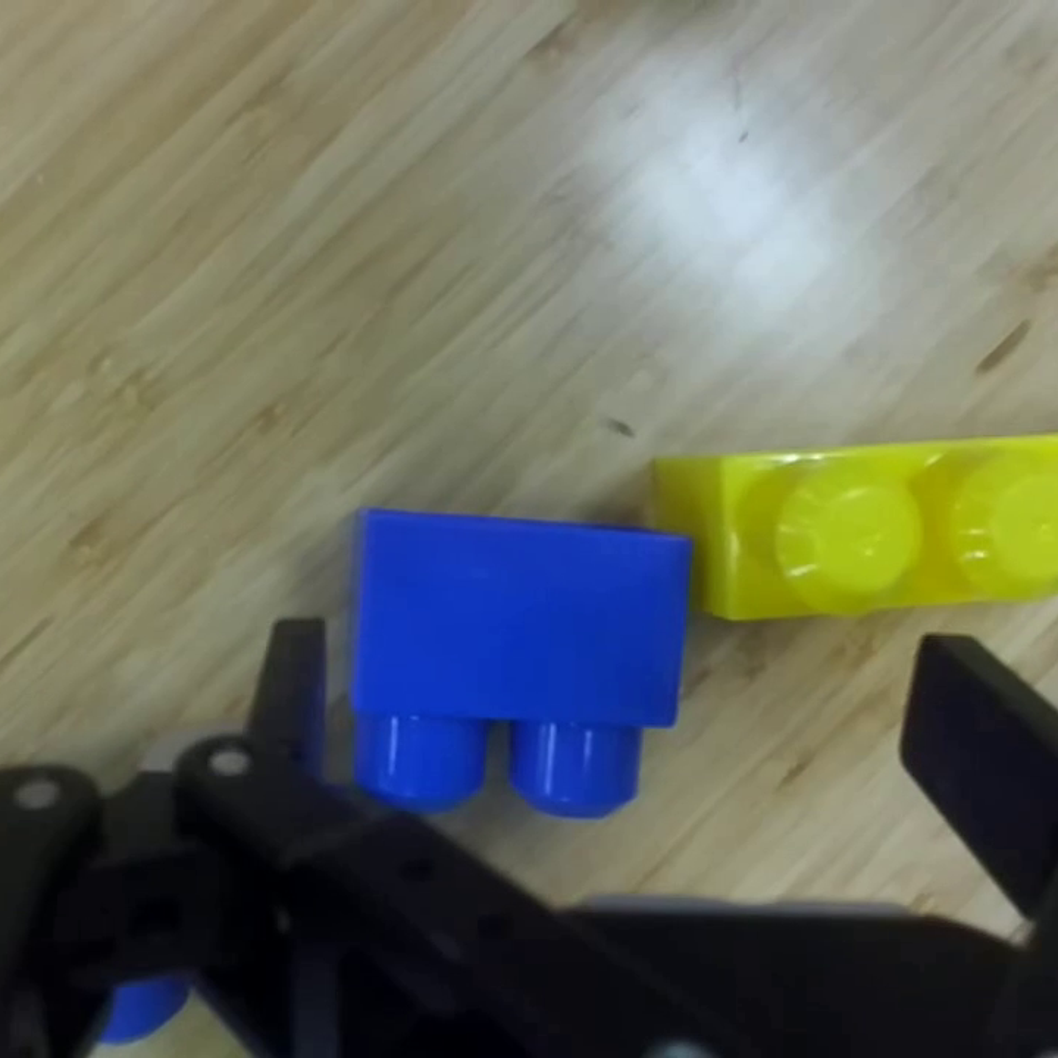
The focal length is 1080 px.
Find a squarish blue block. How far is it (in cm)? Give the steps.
Position in the image: (523, 625)
Opposite edges: (351, 657), (679, 676)
Size in the image = sqrt((679 - 351)**2 + (676 - 657)**2) = 329 px
True size ~ 6.4 cm
Distance = focal length * true size / size in the image = 1080 * 6.4 / 329 = 21.0 cm
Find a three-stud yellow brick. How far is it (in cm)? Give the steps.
Position in the image: (960, 507)
Opposite edges: (949, 441), (959, 604)
Size in the image = sqrt((959 - 949)**2 + (604 - 441)**2) = 163 px
True size ~ 3.0 cm
Distance = focal length * true size / size in the image = 1080 * 3.0 / 163 = 19.9 cm
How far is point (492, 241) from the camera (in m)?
0.230
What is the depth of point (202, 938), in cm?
11.5
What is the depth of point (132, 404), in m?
0.221
